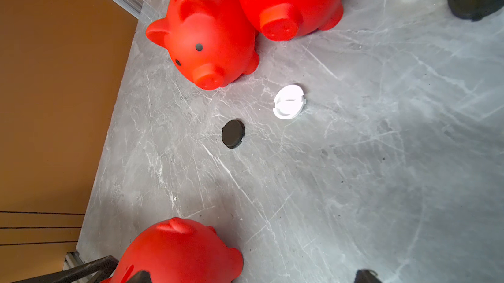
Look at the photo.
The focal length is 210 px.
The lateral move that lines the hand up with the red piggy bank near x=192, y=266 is 50 mm to the left.
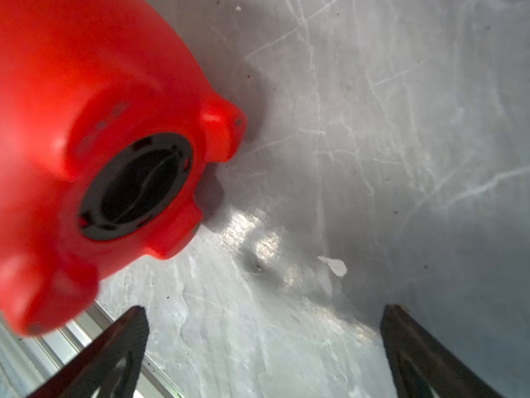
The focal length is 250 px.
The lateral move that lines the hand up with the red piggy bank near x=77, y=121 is 44 mm to the left.
